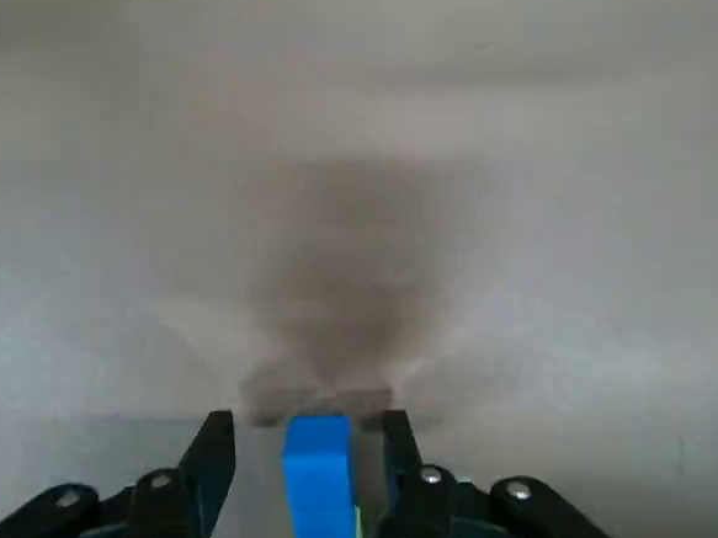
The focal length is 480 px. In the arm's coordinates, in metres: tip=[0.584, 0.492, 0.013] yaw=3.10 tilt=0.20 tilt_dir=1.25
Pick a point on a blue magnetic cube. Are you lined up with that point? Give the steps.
Blue magnetic cube: pixel (318, 474)
Where the gripper would land: (311, 427)
Error right in the image ≈ 0.005 m
Error up in the image ≈ 0.002 m
Image right, in the arm's axes = (cos(yaw), sin(yaw)) = (cos(3.10), sin(3.10)) = (-0.999, 0.042)
Image up, in the arm's axes = (-sin(yaw), cos(yaw)) = (-0.042, -0.999)
Move = error right × image right + error up × image up = 0.005 × (-0.999, 0.042) + 0.002 × (-0.042, -0.999) = (-0.005, -0.002) m
Goal = tip + move = (0.584, 0.492) + (-0.005, -0.002) = (0.579, 0.490) m
Length of the move = √((-0.005)² + (-0.002)²) = 0.005 m
Lined up (within 0.02 m)? 0.005 < 0.02, so yes
